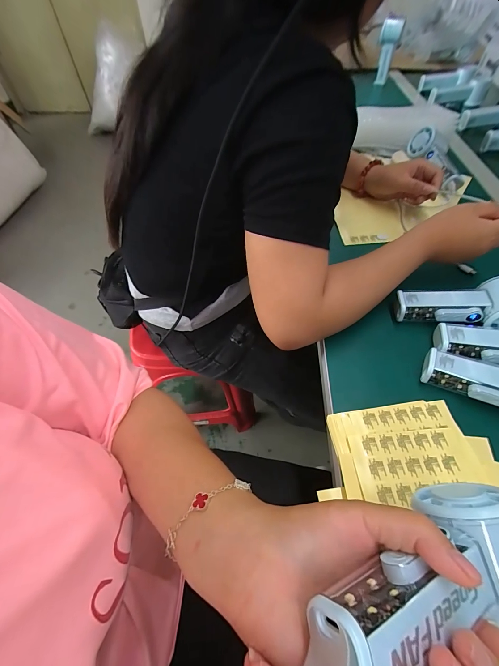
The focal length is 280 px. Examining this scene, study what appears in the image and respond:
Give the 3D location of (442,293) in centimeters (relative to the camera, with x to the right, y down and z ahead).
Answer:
(24.7, -5.1, 36.2)

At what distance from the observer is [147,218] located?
1.387 ft

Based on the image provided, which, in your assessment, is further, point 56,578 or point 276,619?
point 56,578

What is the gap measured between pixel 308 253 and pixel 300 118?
0.126m

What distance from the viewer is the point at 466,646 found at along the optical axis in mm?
115

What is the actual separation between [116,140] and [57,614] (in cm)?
48.7

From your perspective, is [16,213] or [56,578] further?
[16,213]

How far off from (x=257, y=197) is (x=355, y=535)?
0.309 meters

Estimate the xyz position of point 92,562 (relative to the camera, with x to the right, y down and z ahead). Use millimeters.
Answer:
(-101, 148, 183)

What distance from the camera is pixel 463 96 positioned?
0.822 metres

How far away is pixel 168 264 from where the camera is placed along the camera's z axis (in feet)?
1.530

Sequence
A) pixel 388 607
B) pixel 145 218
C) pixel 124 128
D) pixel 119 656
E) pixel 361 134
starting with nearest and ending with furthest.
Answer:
pixel 388 607
pixel 119 656
pixel 124 128
pixel 145 218
pixel 361 134

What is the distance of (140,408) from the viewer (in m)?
0.270

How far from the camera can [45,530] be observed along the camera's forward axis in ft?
0.540

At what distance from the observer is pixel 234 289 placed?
511 millimetres

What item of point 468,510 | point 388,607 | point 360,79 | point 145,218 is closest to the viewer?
point 388,607

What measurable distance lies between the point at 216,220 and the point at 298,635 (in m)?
0.383

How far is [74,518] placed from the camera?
17.7 centimetres

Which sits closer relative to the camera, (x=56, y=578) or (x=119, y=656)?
(x=56, y=578)

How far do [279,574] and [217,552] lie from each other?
0.114 feet

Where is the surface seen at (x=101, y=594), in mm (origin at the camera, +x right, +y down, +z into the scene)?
(-99, 174, 188)

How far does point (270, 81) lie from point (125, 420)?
0.349m

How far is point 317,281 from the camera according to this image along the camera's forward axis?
12.37 inches
